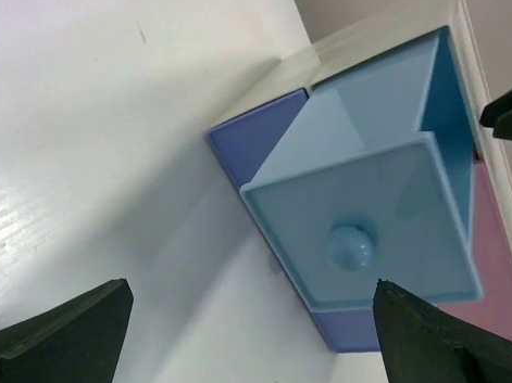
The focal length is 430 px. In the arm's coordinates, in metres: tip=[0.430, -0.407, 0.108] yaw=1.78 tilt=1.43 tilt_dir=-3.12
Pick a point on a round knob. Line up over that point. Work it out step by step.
Round knob: at (351, 247)
Where the gripper would land: (100, 331)
Offset right in the picture ≈ 0.029 m
Offset up in the picture ≈ 0.019 m
Picture right, in the arm's axes = (cos(yaw), sin(yaw)) = (cos(1.78), sin(1.78)) = (-0.208, 0.978)
Picture up, in the arm's axes = (-sin(yaw), cos(yaw)) = (-0.978, -0.208)
Move = offset right * picture right + offset up * picture up = 0.029 * (-0.208, 0.978) + 0.019 * (-0.978, -0.208) = (-0.025, 0.024) m
Goal = tip + move = (0.430, -0.407) + (-0.025, 0.024) = (0.405, -0.383) m
Length of the move = sqrt((-0.025)^2 + 0.024^2) = 0.035 m
Already lined up (within 0.02 m)? 0.035 >= 0.02, so no
